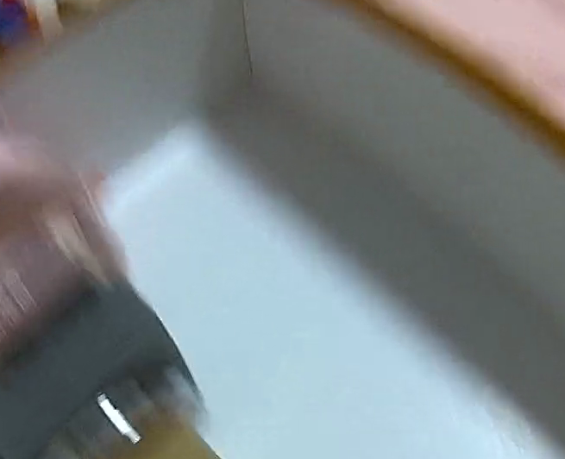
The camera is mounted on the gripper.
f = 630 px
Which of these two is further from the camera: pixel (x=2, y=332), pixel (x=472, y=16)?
pixel (x=472, y=16)

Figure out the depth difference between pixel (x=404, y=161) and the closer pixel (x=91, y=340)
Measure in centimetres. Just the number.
7.8

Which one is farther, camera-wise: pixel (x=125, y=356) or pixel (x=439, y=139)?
pixel (x=439, y=139)

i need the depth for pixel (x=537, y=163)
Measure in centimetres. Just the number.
23.9

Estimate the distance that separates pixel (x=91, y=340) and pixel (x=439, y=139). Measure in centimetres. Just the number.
16.8

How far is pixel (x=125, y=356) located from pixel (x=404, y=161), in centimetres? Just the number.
16.0

